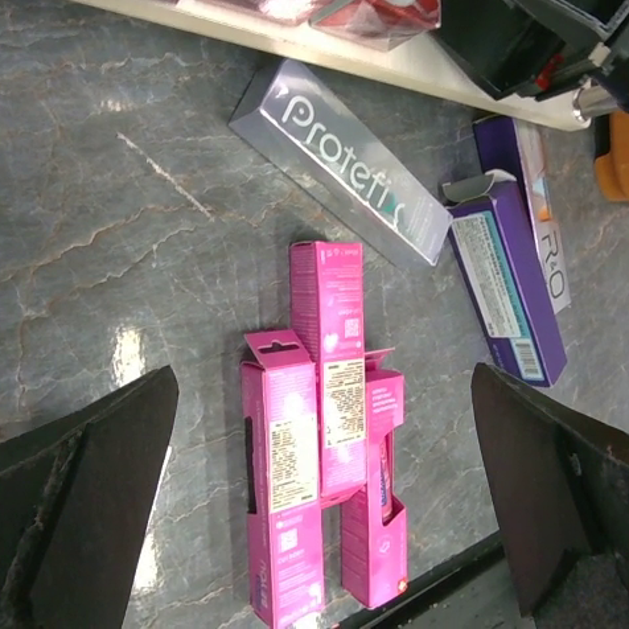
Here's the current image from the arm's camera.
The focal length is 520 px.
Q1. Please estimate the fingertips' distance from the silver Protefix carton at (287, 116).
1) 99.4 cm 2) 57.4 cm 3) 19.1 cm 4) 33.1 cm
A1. 3) 19.1 cm

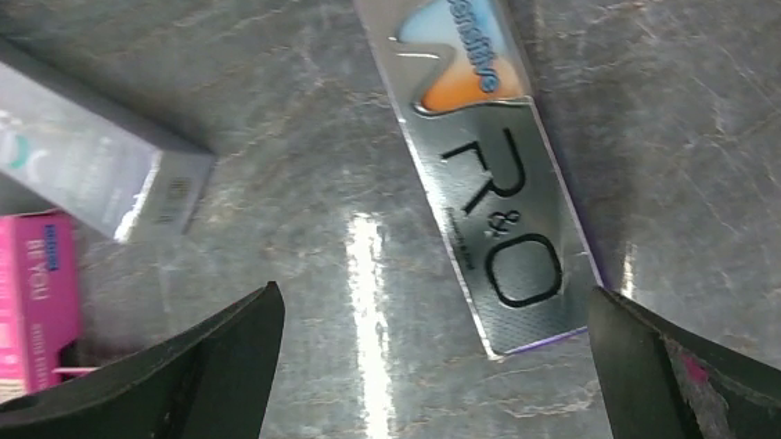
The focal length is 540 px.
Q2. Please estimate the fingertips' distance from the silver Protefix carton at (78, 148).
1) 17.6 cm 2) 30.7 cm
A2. 1) 17.6 cm

